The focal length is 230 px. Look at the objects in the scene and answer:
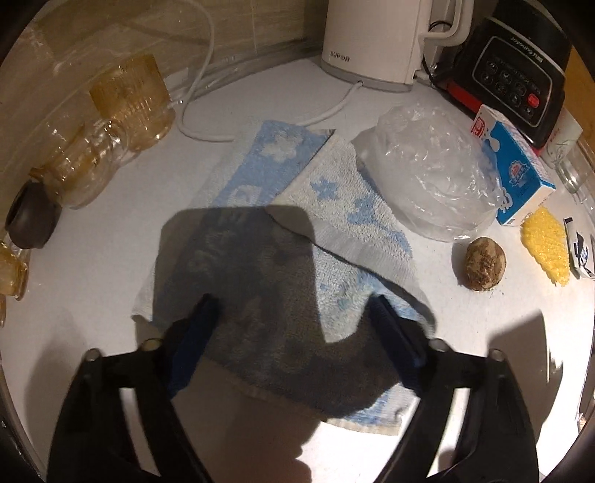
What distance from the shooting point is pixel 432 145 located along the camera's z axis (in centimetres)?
10.6

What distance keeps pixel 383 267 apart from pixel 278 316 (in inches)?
2.48

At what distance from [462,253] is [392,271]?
6.0 centimetres

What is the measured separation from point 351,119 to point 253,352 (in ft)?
0.681

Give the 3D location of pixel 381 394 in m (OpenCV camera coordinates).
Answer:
(0.043, 0.075, 0.088)

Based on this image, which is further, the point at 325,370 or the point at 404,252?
the point at 404,252

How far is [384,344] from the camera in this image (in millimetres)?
93

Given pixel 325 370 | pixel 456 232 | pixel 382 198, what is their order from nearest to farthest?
pixel 325 370 < pixel 456 232 < pixel 382 198

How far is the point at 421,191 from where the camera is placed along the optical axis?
0.355 ft

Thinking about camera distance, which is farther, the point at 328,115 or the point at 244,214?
the point at 328,115

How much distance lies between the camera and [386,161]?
0.115 meters

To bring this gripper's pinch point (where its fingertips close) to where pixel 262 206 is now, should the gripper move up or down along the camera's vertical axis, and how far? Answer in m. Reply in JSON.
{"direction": "up", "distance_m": 0.057}

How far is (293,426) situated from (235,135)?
21.2cm

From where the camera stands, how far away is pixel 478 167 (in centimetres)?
10.9

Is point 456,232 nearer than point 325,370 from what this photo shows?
No

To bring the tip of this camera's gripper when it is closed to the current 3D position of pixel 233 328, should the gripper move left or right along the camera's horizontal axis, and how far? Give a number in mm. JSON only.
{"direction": "left", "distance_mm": 30}

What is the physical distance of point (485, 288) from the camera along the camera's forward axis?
0.312ft

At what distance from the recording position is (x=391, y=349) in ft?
0.275

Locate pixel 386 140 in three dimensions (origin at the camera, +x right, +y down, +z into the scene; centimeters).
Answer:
(5.4, -6.0, 11.7)

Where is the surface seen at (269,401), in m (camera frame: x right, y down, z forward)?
(-0.011, 0.076, 0.089)

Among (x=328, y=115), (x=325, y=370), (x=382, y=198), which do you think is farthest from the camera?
(x=328, y=115)

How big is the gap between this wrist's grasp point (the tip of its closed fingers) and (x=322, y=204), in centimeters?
6.2

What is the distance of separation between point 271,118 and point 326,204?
0.374ft

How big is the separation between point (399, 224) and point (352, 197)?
0.117 ft

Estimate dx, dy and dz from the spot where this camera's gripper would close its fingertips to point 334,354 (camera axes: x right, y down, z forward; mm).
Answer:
(20, 20, -31)

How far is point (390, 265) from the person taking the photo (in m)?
0.121

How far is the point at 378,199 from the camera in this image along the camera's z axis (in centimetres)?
14.3
